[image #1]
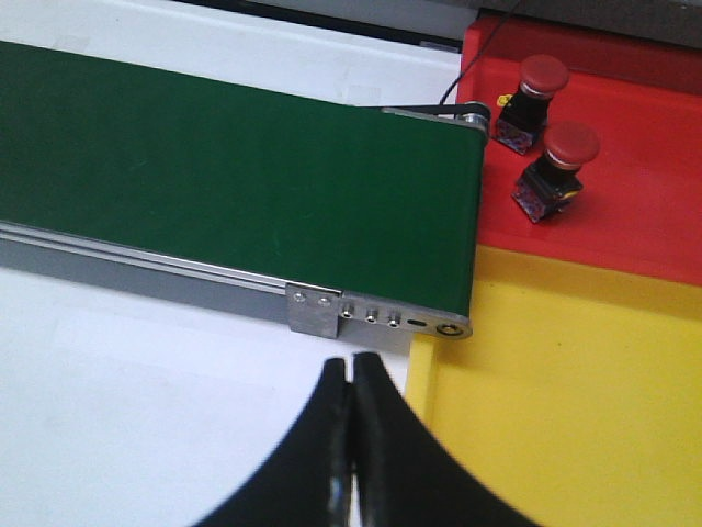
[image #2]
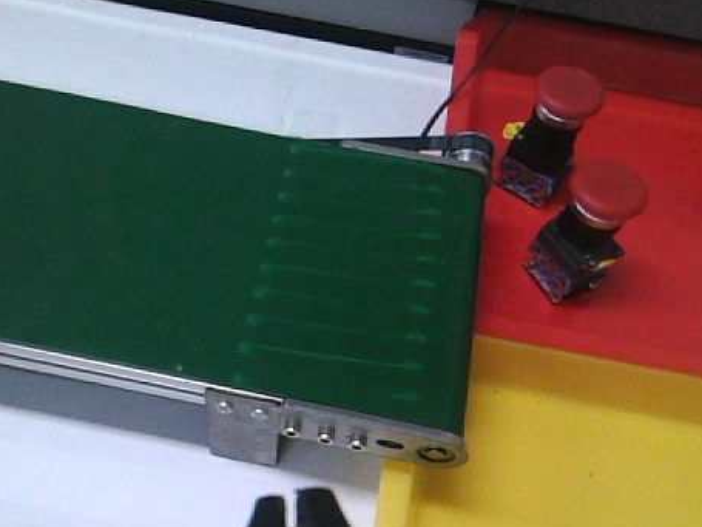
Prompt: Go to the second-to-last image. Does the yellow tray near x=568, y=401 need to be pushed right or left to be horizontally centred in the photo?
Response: Left.

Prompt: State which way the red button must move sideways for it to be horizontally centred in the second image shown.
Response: Left.

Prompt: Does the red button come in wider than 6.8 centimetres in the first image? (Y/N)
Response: N.

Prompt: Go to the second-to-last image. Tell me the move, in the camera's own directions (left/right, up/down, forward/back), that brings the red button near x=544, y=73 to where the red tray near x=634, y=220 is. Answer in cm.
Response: Right: 8.3 centimetres, down: 10.9 centimetres, forward: 2.9 centimetres.

